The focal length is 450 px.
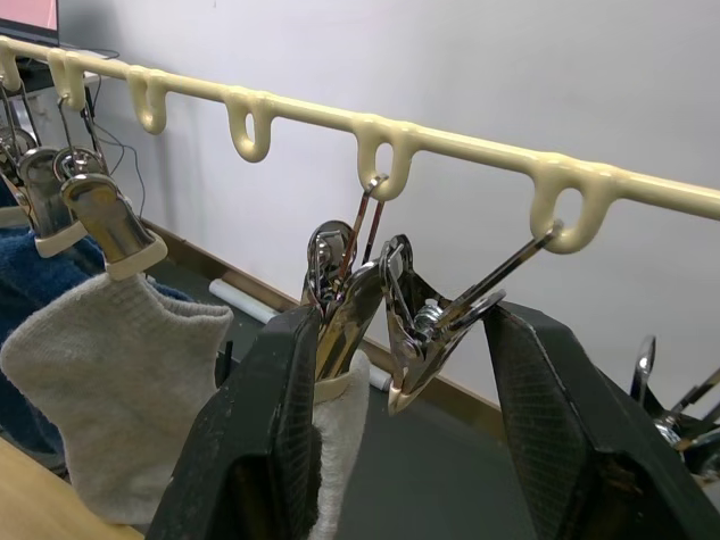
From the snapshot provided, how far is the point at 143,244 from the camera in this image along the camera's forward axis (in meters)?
0.161

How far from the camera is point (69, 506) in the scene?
285 mm

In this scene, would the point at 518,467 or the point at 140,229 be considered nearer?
the point at 518,467

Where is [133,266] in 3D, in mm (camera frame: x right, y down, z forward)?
(-83, -1, 162)

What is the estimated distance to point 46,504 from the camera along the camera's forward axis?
0.932 feet

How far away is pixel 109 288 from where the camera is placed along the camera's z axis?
0.556ft

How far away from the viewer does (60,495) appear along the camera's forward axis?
28.9cm

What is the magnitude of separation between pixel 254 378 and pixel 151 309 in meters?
0.130

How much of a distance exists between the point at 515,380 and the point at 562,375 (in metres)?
0.017

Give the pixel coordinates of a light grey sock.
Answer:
(117,383)

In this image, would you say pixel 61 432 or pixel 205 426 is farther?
pixel 61 432

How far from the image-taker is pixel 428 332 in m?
0.103

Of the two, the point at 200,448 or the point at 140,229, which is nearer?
the point at 200,448

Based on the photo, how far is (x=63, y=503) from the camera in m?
0.286

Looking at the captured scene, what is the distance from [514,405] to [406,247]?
0.133 ft

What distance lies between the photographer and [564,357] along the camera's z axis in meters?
0.073

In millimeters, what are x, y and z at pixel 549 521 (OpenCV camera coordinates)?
(31, 40, 70)

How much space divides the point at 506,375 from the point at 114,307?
153 millimetres
